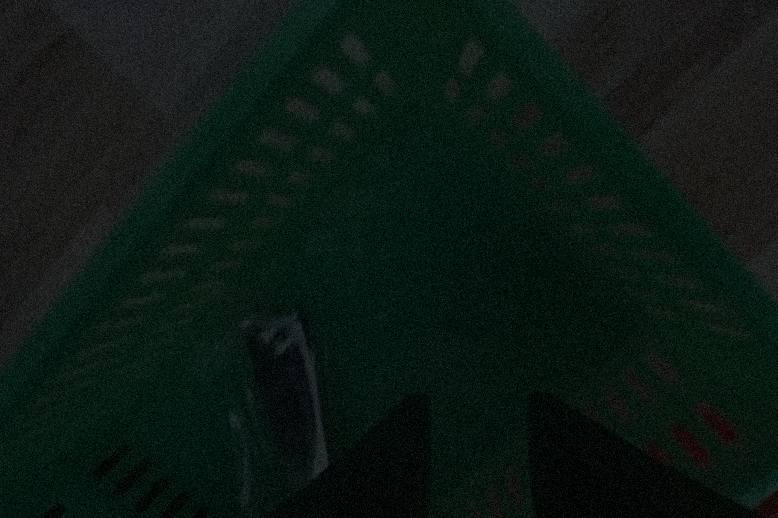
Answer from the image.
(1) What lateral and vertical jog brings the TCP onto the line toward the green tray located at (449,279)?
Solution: left 6 mm; up 15 mm
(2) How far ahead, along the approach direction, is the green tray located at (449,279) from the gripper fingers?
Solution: roughly 46 mm
